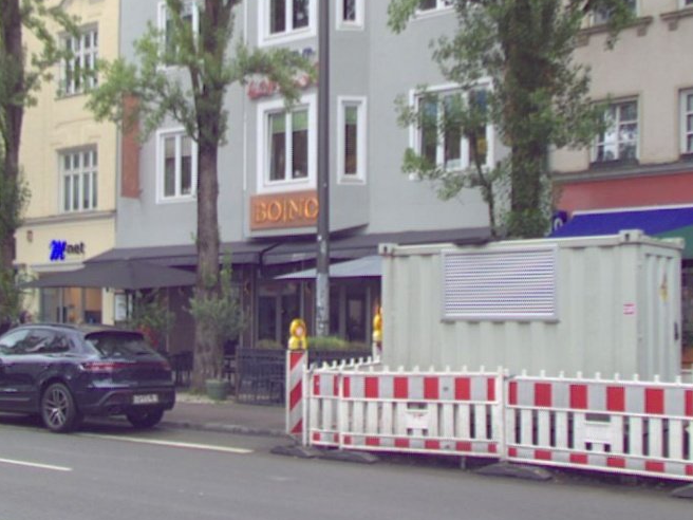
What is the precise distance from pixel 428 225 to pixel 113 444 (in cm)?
1268

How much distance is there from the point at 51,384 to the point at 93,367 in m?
0.94

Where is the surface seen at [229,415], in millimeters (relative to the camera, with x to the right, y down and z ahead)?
(-2038, 2624, 18112)

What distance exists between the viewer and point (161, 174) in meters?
30.7

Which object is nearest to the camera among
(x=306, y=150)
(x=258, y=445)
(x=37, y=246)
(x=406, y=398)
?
(x=406, y=398)

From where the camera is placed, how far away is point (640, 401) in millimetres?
10716

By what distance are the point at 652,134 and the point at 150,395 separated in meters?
12.4

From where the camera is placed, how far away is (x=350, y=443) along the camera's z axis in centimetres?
1260

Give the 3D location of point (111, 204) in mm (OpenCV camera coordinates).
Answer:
(-7203, -1647, 31752)

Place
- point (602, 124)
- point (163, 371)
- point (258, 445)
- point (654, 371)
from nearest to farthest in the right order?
point (654, 371), point (258, 445), point (163, 371), point (602, 124)

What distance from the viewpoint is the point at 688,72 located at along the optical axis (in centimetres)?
2213

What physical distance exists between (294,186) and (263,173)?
1.13 metres

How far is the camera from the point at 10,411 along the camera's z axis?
16042mm

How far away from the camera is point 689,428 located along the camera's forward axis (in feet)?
39.6

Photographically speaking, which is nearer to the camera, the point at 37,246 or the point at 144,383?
the point at 144,383

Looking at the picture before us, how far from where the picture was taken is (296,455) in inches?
508

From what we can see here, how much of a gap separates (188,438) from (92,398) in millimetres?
1657

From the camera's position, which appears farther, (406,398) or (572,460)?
(406,398)

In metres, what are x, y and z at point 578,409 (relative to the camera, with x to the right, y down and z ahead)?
(2.36, 1.50, 11.13)

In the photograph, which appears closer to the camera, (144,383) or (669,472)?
(669,472)

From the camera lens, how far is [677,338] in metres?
11.9

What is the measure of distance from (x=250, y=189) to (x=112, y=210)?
625cm

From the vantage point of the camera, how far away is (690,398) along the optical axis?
34.1ft
